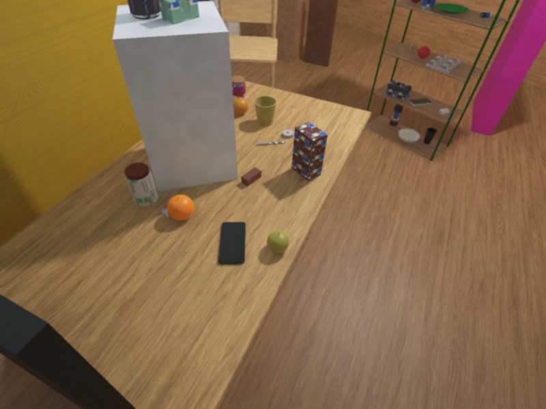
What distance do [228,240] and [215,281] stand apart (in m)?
0.126

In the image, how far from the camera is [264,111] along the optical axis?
1.296 meters

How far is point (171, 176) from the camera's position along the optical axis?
1.047 meters

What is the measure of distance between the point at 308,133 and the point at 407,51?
5.064 ft

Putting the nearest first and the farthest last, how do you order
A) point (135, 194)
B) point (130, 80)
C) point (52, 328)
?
point (52, 328) < point (130, 80) < point (135, 194)

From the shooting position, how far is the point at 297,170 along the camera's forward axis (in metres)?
1.148

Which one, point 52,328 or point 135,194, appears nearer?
point 52,328

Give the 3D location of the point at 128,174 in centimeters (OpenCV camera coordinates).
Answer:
(-40.9, -8.6, 94.2)

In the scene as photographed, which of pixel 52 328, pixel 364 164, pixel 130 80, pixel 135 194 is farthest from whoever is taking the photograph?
pixel 364 164

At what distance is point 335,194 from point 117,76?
4.198 feet

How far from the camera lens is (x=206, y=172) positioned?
1.071 meters

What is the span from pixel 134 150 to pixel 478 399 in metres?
1.569

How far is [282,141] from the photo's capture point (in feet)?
4.181

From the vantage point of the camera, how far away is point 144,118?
0.890 m

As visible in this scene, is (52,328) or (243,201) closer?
(52,328)

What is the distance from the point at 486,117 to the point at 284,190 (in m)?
2.087

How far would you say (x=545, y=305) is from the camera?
1.510 metres

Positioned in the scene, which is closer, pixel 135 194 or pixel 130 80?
pixel 130 80

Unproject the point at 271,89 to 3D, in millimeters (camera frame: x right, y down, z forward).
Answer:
(-8, -547, 1583)

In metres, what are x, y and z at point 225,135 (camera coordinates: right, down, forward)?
(-0.142, -0.205, 0.996)

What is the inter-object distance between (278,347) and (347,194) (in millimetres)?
1004

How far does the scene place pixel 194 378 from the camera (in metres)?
0.686

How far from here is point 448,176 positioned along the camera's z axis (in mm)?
2138
